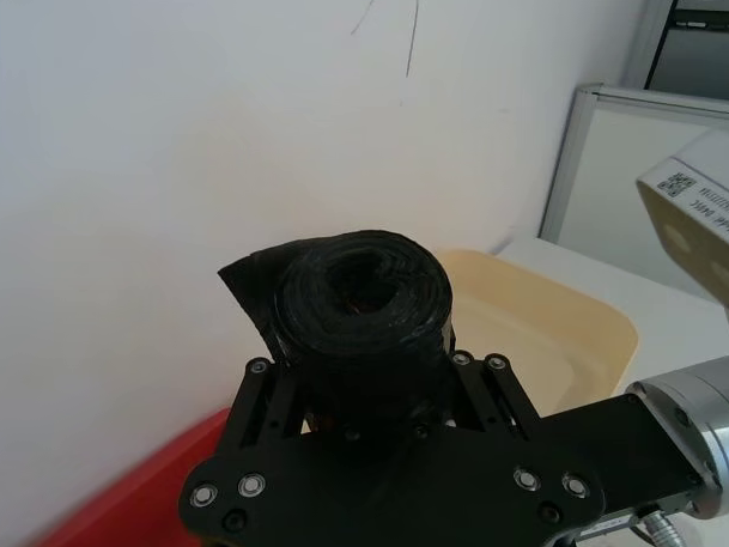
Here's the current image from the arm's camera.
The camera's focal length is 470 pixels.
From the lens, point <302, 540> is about ninety-six millimetres away.
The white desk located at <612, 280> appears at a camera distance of seven hundred eighty-three millimetres.
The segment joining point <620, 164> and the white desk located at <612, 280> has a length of two hundred six millimetres.
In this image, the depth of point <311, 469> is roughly one hundred eleven millimetres.
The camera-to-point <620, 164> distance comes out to eight hundred eighteen millimetres.
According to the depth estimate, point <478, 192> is six hundred sixty-three millimetres from the camera.
